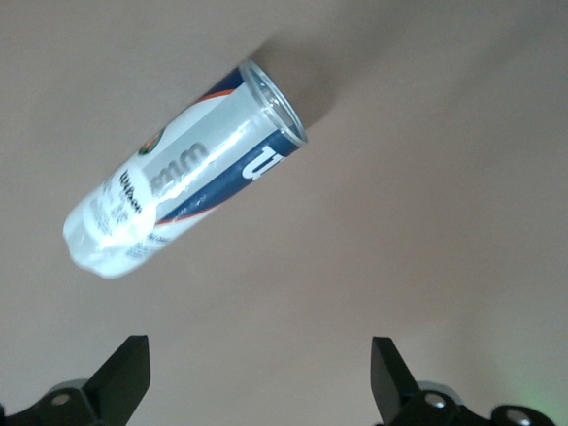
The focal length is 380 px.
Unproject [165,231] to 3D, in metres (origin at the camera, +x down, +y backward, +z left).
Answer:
(0.014, -0.293, 0.092)

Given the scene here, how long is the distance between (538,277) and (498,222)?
8.5cm

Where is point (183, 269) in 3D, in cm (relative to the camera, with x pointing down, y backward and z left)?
(5.9, -39.3, 10.5)

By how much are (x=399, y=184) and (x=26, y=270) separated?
39.5 cm

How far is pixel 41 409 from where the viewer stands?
0.092 meters

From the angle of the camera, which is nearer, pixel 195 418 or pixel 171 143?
pixel 171 143

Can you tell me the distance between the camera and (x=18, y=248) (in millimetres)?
387

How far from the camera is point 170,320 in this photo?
1.397ft

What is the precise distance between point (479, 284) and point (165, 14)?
386 millimetres

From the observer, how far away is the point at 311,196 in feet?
1.151

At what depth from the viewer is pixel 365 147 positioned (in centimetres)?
32.8

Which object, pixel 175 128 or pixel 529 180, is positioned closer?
pixel 175 128

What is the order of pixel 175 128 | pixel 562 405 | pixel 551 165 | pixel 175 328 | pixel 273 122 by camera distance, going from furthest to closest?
pixel 562 405, pixel 175 328, pixel 551 165, pixel 175 128, pixel 273 122

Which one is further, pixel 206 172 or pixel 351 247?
pixel 351 247

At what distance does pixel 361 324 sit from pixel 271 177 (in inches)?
7.90

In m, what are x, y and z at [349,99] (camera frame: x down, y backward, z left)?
(-0.094, -0.310, -0.054)

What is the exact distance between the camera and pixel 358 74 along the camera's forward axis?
11.85 inches

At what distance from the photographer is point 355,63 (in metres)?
0.298

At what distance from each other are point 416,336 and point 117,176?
35.3 cm

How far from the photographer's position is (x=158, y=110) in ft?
1.045

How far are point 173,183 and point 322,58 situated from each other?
0.498ft

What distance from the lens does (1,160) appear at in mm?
343

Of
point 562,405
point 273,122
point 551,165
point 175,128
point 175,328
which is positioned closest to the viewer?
point 273,122
